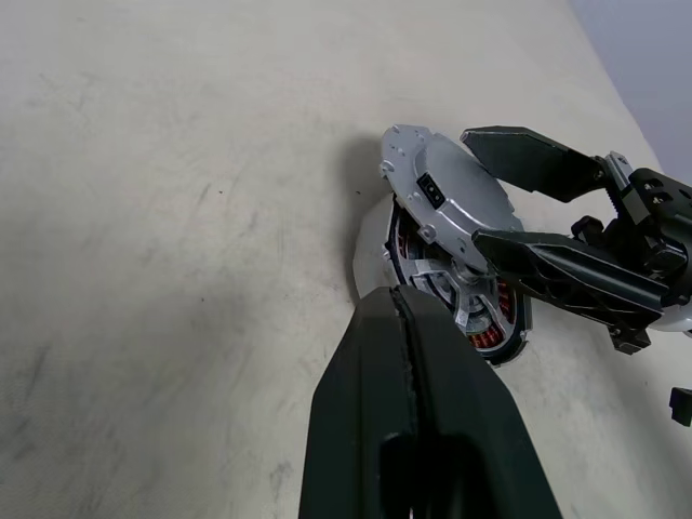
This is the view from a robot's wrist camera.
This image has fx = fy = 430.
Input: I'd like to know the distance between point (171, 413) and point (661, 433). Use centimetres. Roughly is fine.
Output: 32 centimetres.
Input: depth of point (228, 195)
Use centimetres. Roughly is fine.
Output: 18 centimetres.
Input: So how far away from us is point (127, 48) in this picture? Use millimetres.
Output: 183 millimetres.
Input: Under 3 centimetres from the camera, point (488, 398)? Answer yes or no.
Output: No.
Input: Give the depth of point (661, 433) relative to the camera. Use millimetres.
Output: 288 millimetres.
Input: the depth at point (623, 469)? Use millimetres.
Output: 249 millimetres.
